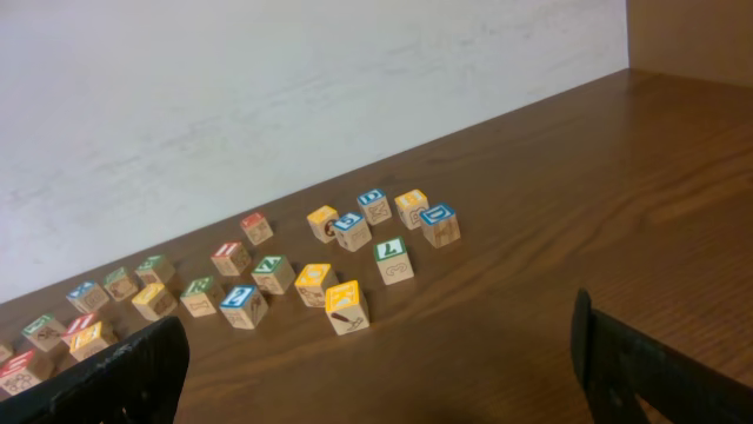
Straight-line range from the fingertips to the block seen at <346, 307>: 231 millimetres.
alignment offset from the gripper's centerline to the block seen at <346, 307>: 23 millimetres to the left, 136 millimetres down.
